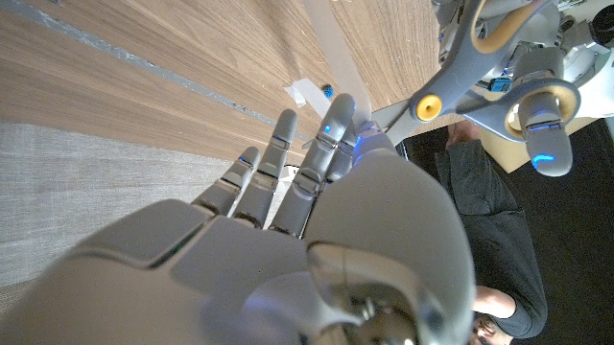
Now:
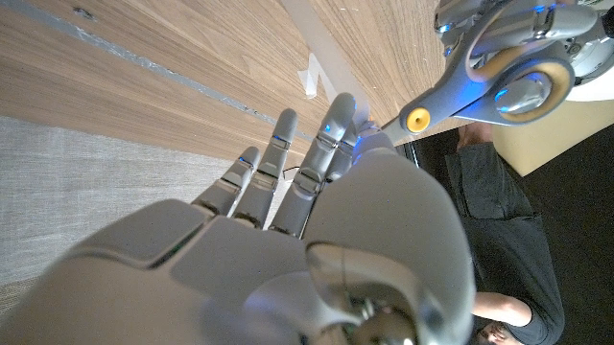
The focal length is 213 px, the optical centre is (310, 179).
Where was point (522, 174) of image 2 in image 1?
[508, 171]
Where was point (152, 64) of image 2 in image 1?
[129, 56]
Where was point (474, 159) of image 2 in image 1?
[463, 157]
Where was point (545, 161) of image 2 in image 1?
[529, 158]
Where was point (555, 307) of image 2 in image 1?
[539, 297]
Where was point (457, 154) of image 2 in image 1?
[446, 152]
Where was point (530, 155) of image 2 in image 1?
[514, 153]
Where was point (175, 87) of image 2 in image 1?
[156, 81]
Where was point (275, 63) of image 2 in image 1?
[265, 57]
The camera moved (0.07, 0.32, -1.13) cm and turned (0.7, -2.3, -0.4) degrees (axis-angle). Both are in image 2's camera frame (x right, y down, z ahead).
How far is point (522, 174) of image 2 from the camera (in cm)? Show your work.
Same point in image 1: (508, 171)
Lens distortion: small
Without the rotation = (508, 171) rotated by (-0.7, 2.3, 0.4) degrees = (525, 175)
Shift in x = 525 − 522 = 3 px, too small to triangulate
Depth ≈ 152.3 cm
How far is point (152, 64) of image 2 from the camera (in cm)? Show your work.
Same point in image 1: (129, 56)
Lens distortion: small, but non-square pixels can throw off triangulation
Depth ≈ 29.1 cm
